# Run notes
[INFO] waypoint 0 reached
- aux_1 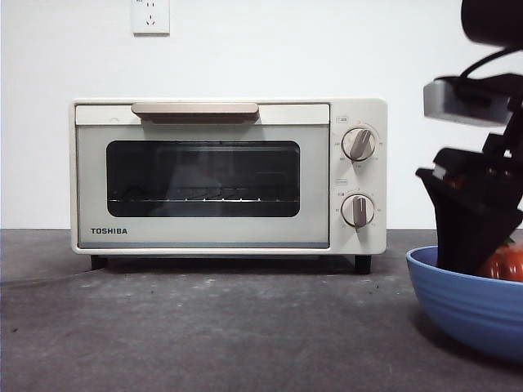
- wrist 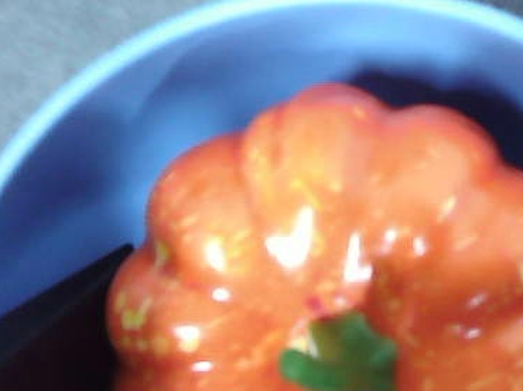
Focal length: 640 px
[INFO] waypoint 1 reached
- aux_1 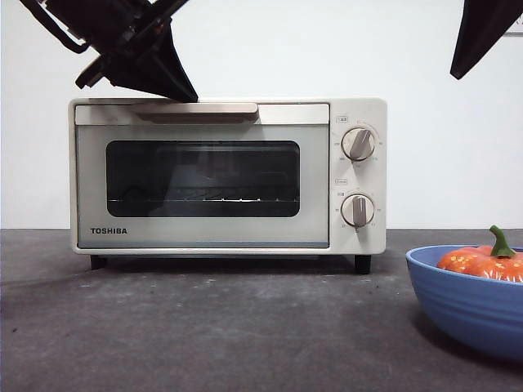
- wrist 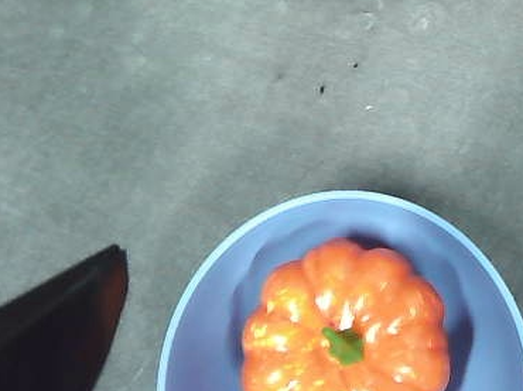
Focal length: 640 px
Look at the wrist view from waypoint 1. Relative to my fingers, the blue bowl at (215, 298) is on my left.
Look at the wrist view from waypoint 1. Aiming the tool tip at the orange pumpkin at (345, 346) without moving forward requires 0 centimetres left and 9 centimetres down.
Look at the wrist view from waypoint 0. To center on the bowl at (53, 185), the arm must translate left.
